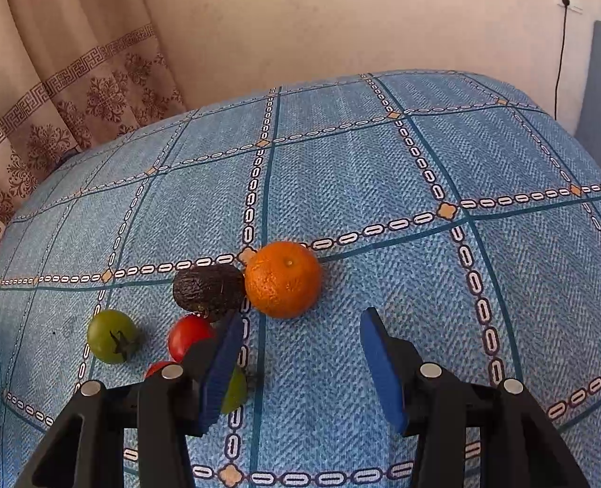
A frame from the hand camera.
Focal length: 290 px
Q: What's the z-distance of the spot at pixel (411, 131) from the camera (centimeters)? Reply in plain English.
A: The distance between the lens and the spot at pixel (411, 131) is 21.8cm.
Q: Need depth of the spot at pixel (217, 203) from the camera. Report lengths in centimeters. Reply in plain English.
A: The camera sees the spot at pixel (217, 203) at a depth of 21.4cm.
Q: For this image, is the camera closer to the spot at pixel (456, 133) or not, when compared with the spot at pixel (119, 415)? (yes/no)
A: no
